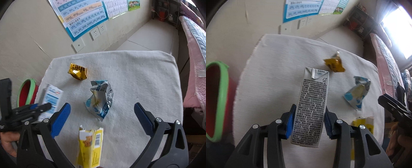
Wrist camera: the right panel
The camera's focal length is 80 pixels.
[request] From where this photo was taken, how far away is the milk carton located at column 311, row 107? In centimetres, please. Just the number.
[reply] 9.6
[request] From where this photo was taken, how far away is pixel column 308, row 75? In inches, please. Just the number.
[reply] 4.3
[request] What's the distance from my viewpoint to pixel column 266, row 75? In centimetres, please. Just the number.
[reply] 15.6
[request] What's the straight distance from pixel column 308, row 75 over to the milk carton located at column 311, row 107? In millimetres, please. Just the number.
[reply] 44
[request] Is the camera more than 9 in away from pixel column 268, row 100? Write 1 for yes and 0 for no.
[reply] 0
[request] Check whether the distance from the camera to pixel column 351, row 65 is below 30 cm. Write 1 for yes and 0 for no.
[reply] 1
